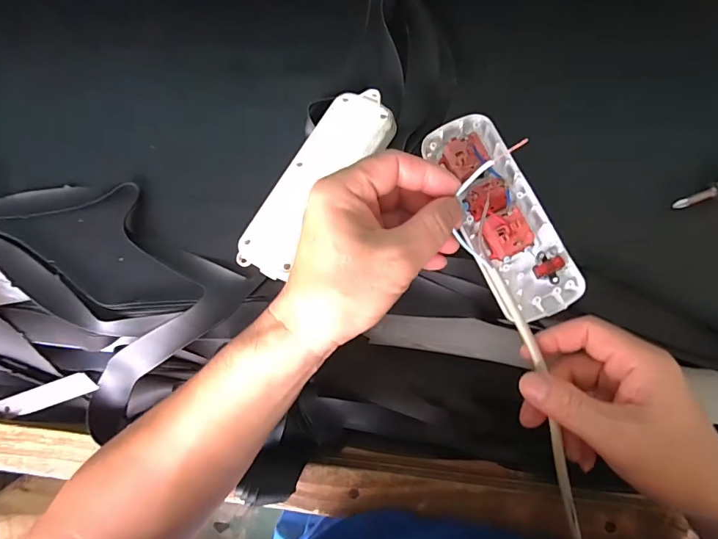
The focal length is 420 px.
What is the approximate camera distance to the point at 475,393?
0.331 meters

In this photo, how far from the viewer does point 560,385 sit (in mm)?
251

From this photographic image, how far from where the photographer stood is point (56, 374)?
38.4 centimetres

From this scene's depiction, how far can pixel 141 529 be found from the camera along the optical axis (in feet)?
0.775

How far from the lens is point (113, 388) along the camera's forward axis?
0.381m

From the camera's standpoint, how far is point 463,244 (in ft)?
0.875

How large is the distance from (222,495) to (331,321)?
14.5cm

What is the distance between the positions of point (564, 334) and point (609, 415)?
2.19 inches

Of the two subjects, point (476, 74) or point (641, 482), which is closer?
point (641, 482)

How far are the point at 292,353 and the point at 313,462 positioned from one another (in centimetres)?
16.9

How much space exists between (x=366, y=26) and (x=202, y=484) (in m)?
0.373

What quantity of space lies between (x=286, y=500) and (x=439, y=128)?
0.315m

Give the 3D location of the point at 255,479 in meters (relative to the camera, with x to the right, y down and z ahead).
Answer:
(-0.077, 0.157, 0.323)

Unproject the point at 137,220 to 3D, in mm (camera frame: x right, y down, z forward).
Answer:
(-187, -42, 370)

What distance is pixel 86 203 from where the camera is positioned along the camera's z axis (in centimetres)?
37.3

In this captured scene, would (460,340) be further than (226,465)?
Yes

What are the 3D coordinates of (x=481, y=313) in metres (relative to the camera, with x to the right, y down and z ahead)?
(0.095, 0.033, 0.321)

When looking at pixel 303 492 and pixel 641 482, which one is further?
pixel 303 492

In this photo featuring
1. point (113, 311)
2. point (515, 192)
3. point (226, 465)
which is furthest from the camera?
point (113, 311)

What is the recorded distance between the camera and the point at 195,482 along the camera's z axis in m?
0.244

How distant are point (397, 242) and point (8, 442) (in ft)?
1.304

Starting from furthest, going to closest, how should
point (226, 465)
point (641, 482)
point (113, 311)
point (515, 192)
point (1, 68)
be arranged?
point (1, 68), point (113, 311), point (515, 192), point (226, 465), point (641, 482)

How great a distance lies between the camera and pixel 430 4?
0.359 metres
